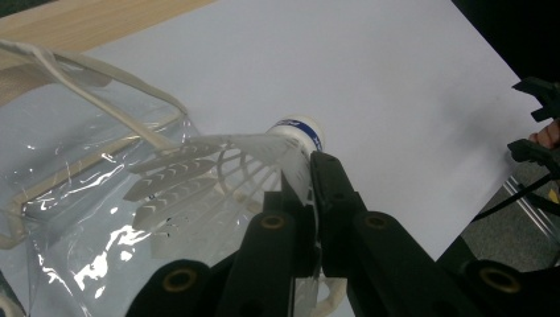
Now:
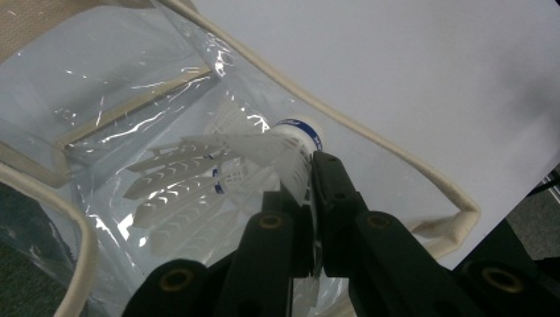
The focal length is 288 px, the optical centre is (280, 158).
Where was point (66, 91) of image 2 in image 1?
[25, 150]
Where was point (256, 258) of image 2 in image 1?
on the gripper
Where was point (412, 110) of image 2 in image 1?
[360, 148]
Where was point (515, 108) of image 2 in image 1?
[457, 141]
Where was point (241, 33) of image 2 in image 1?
[196, 86]
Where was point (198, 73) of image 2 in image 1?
[157, 125]
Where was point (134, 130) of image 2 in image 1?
[93, 184]
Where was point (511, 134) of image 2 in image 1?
[454, 165]
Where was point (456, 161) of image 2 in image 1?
[403, 194]
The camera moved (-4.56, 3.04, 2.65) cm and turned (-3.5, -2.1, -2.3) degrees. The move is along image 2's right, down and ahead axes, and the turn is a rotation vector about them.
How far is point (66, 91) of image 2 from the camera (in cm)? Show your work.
Match in image 1: (25, 150)
Lens distortion: small
Corrected for the turn = (25, 150) rotated by (3.5, 2.1, 2.3) degrees = (43, 123)
Disparity in y = 123 − 91 = 32 px
Pixels from centre = 123 − 158 = -35 px
Depth = (focal length × move down − pixels from centre × move ahead) ÷ disparity = (288 × 3.04 − (-35) × 2.65) ÷ 32 = (875.52 − (-92.75)) ÷ 32 = 968.27 ÷ 32 = 30.3 cm
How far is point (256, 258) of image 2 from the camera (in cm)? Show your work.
Match in image 1: it moves with the camera, so can't triangulate
Depth ≈ 6.0 cm
